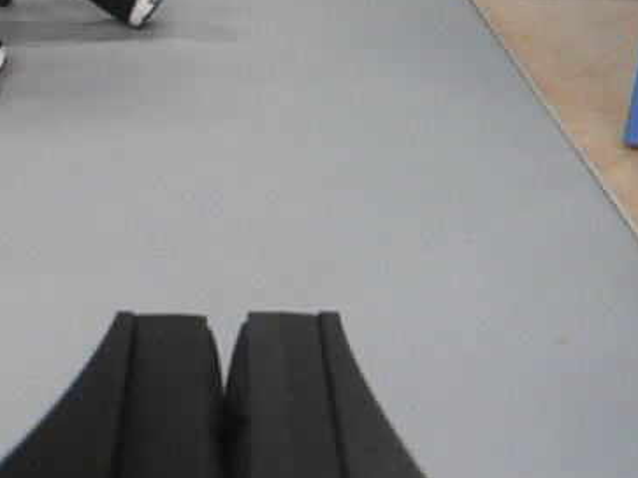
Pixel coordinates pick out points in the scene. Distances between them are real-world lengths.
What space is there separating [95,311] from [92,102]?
747 millimetres

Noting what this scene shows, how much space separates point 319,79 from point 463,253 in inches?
28.37

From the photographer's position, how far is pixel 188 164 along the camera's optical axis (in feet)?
5.864

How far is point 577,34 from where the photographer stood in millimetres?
2249

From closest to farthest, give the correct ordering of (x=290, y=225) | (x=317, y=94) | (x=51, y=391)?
(x=51, y=391) < (x=290, y=225) < (x=317, y=94)

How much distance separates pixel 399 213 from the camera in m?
1.656

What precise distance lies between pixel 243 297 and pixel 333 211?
0.972ft

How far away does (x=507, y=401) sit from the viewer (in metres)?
1.292

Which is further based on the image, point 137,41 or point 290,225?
point 137,41

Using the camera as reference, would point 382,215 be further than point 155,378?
Yes

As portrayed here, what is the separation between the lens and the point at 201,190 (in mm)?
1708

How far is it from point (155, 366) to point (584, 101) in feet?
6.470

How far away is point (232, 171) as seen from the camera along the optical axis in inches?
69.43

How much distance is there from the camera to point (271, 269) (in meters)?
1.512

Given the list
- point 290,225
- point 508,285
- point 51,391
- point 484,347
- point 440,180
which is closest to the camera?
point 51,391

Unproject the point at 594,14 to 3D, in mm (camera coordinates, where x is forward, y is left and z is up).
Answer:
(2348, -727, 597)

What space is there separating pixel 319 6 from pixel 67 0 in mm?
764

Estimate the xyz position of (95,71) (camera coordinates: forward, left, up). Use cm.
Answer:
(213.6, 56.5, 42.4)

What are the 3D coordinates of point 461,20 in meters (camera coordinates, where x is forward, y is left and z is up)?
(2.366, -0.386, 0.595)

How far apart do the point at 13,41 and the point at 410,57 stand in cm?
107.4

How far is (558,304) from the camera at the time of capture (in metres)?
1.459

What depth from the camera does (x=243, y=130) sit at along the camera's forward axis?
189.8 centimetres

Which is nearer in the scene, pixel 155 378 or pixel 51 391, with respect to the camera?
pixel 155 378
